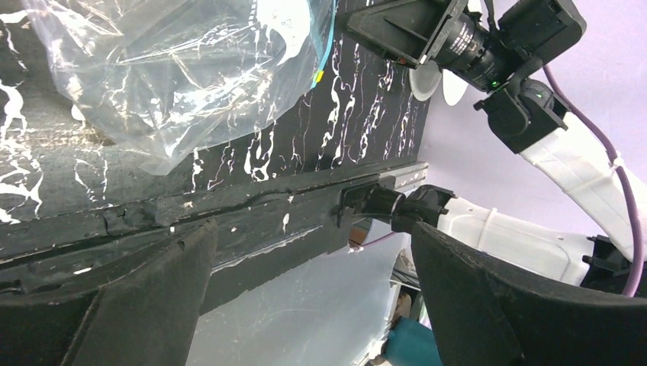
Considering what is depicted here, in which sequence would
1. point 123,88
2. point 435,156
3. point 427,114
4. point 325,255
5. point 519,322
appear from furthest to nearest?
point 435,156 > point 427,114 > point 325,255 > point 123,88 > point 519,322

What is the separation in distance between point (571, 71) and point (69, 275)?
0.844 metres

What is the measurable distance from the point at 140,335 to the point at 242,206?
0.981ft

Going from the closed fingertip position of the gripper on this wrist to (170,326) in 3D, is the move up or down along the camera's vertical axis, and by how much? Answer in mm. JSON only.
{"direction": "down", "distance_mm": 27}

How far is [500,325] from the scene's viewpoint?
3.03 inches

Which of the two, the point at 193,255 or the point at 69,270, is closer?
the point at 193,255

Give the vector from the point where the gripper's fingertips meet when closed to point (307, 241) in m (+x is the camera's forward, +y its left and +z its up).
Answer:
(0.358, 0.014, -0.067)

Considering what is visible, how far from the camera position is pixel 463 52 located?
33.9 cm

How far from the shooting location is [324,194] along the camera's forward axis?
510 millimetres

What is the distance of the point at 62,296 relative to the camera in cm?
6.3

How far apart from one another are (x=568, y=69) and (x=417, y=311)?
43.35 inches

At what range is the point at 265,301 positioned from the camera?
0.464m

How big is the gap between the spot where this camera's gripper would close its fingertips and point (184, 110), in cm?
19.8

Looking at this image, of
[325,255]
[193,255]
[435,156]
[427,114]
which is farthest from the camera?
[435,156]

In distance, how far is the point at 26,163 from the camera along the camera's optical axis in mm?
212

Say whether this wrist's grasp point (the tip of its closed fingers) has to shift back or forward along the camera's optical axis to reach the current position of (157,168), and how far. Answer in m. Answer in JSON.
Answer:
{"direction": "forward", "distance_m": 0.134}

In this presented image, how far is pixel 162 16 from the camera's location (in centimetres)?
25.1

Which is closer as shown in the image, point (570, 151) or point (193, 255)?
point (193, 255)

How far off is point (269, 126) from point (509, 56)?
266 millimetres

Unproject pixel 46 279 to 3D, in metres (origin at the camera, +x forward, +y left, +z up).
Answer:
(0.243, 0.203, -0.070)

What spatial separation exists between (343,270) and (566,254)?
0.357 metres

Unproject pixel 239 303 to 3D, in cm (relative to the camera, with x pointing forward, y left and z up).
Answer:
(42.2, 10.0, -15.0)

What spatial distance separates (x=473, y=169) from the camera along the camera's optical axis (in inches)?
30.63

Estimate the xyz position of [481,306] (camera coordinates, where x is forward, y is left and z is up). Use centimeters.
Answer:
(8.6, -4.3, -3.1)

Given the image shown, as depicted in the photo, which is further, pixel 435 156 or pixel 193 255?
pixel 435 156

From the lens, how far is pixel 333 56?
0.430 metres

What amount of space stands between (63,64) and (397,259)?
2.718 ft
